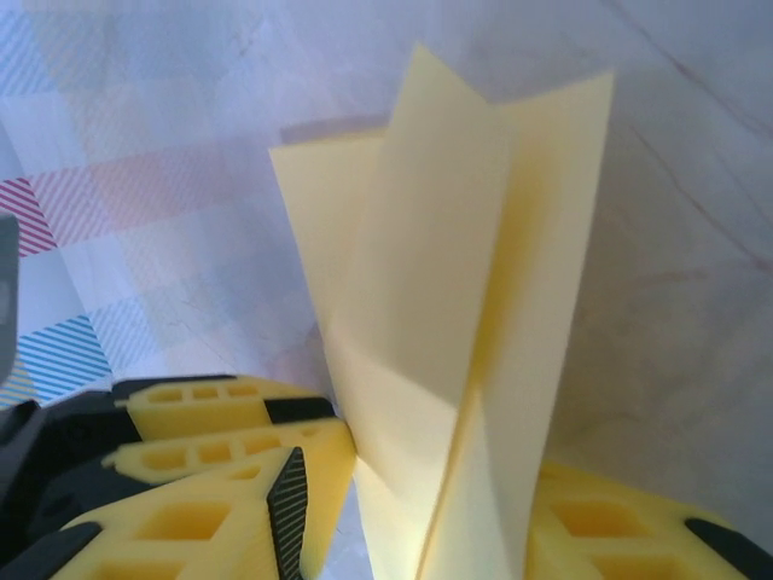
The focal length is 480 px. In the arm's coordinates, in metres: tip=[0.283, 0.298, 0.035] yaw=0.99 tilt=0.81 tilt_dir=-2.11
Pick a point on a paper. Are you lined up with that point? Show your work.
Paper: at (505, 407)
Where the gripper would land if it went straight down: (435, 434)
Gap right in the picture ≈ 0.016 m
Gap up in the picture ≈ 0.018 m
Picture right, in the arm's axes = (cos(yaw), sin(yaw)) = (cos(0.99), sin(0.99)) = (0.549, 0.836)
Picture up, in the arm's axes = (-sin(yaw), cos(yaw)) = (-0.836, 0.549)
Move = gap right × picture right + gap up × picture up = 0.016 × (0.549, 0.836) + 0.018 × (-0.836, 0.549) = (-0.006, 0.023) m
New position = tip + move = (0.283, 0.298) + (-0.006, 0.023) = (0.277, 0.321) m
Length of the move = √((-0.006)² + 0.023²) = 0.024 m
Lined up (within 0.02 m)? 0.024 ≥ 0.02, so no
